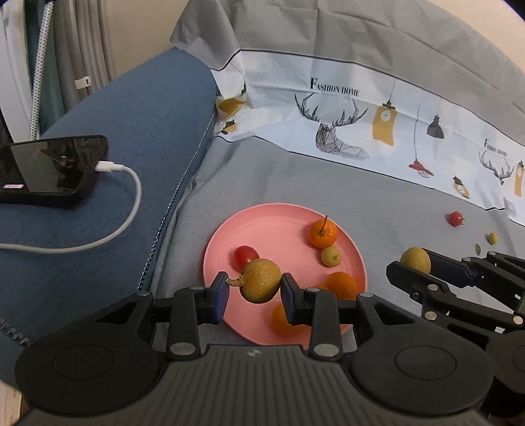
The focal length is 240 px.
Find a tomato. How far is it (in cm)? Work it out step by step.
Location: (243, 255)
Opposite edges: (233, 264), (253, 249)
Apparent size = √((253 - 233)² + (264 - 249)²) = 25 px
Physical size ≈ 3.0 cm
Distance from the camera = focal length · physical size / apparent size = 240 · 3.0 / 25 = 28.8 cm
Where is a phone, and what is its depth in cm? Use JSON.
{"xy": [57, 173], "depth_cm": 14.7}
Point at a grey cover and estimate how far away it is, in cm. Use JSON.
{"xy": [410, 40], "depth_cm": 39.1}
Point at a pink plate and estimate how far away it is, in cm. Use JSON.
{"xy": [276, 229], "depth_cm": 33.3}
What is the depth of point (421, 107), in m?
0.492
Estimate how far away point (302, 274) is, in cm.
29.8
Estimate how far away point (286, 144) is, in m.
0.483
